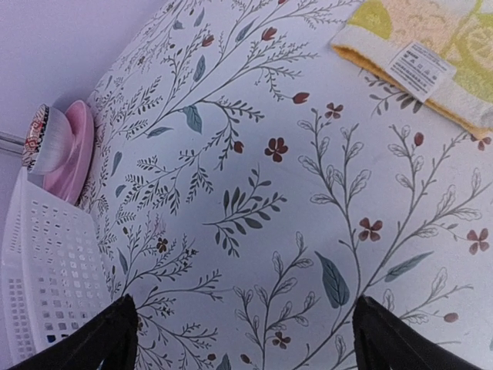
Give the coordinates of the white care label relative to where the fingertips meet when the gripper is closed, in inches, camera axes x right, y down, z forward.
(3.8, -4.5, 0.9)

